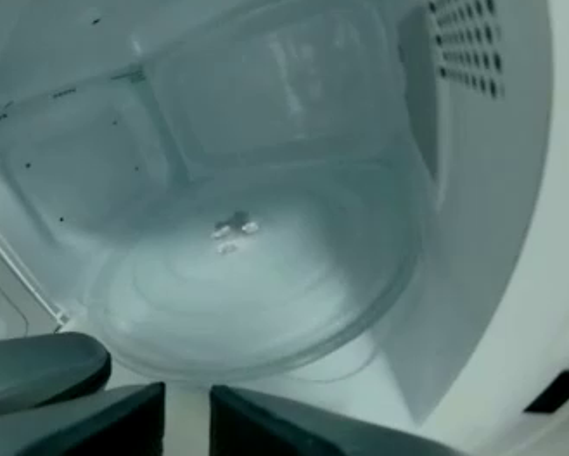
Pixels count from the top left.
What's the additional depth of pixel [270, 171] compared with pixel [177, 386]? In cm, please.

17.4 cm

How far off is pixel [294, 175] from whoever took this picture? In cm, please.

29.5 cm

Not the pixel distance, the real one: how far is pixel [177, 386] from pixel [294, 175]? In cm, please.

23.6 cm

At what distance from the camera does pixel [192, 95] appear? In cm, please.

29.3 cm

